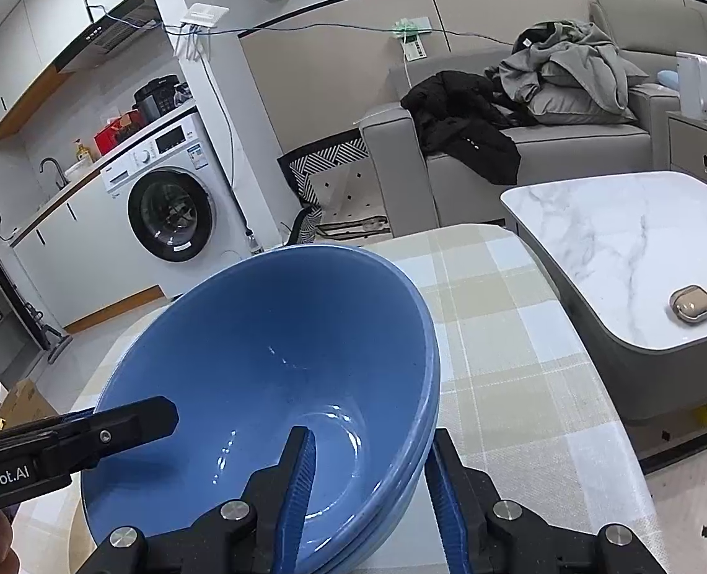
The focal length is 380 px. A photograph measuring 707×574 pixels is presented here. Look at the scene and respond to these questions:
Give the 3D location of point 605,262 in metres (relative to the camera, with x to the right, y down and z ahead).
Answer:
(0.412, -0.056, 0.529)

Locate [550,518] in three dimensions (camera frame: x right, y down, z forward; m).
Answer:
(0.126, 0.142, 0.183)

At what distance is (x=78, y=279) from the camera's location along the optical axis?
7.198ft

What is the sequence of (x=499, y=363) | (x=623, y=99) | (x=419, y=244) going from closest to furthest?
(x=499, y=363) → (x=419, y=244) → (x=623, y=99)

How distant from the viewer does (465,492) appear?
0.081 metres

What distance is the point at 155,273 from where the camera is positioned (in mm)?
2054

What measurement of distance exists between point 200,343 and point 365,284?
107 mm

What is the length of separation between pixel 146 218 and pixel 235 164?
1.909 ft

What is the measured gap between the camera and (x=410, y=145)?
1.376 metres

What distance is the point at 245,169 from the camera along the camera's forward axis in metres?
1.722

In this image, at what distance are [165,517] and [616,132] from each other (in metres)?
1.792

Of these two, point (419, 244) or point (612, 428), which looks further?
point (419, 244)

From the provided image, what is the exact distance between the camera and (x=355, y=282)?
0.600 feet

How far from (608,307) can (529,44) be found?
1.642m

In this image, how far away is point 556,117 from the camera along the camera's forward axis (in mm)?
1396

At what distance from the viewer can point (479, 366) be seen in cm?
32.2

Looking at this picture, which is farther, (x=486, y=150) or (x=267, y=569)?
(x=486, y=150)

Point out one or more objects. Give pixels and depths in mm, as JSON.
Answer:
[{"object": "washing machine", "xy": [172, 209], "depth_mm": 1895}, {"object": "marble coffee table", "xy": [640, 240], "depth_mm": 550}]
